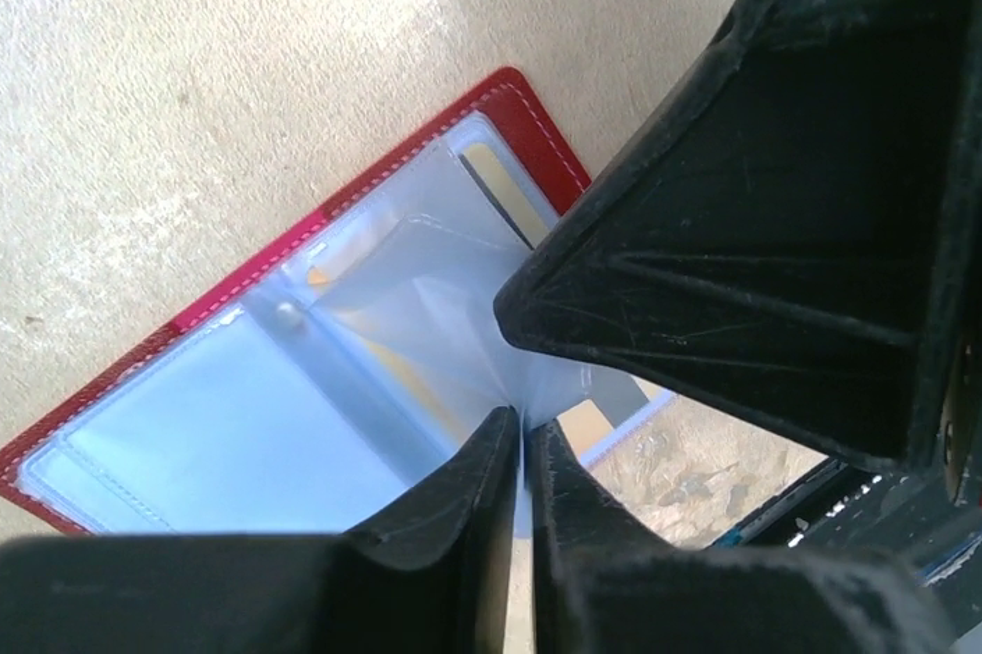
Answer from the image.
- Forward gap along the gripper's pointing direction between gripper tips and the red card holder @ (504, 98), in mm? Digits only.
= 57
